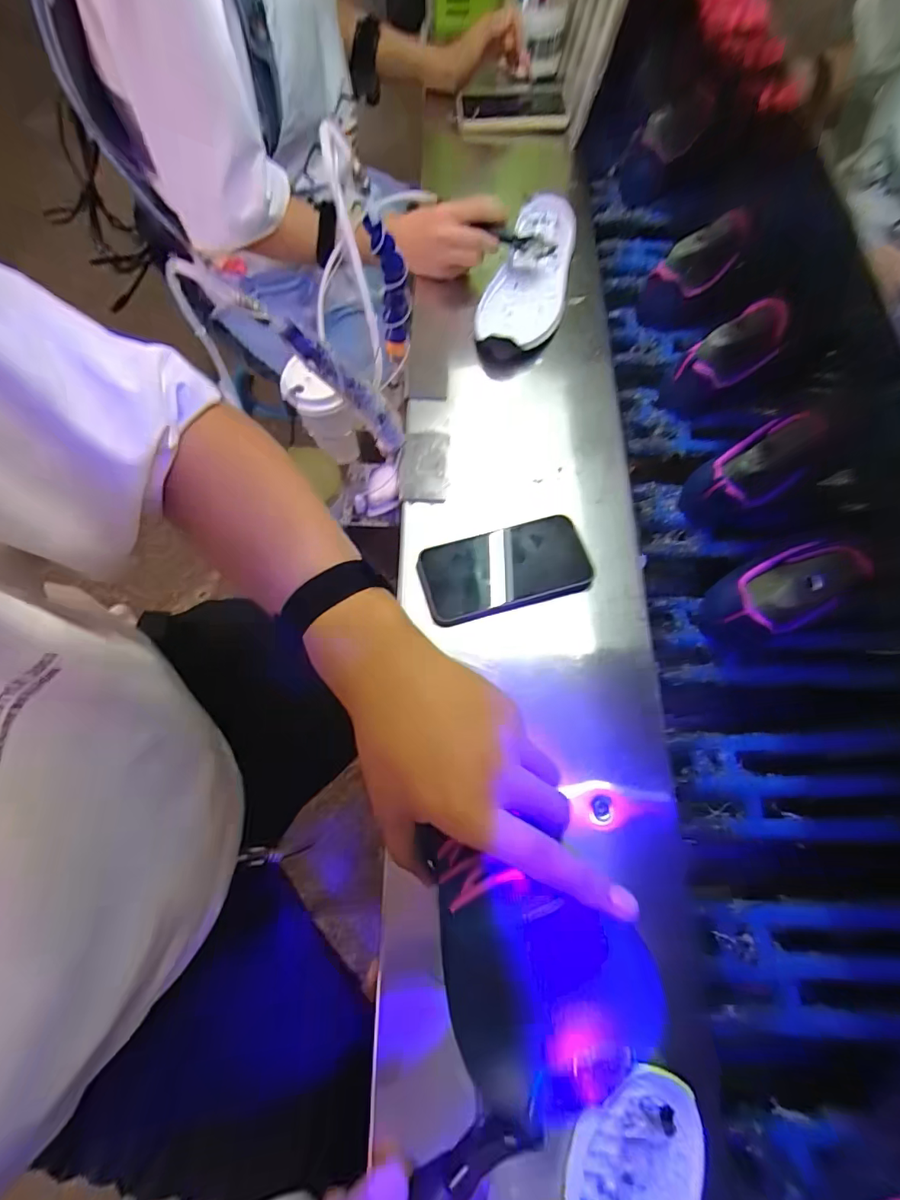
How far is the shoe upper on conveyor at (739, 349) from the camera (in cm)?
53.6
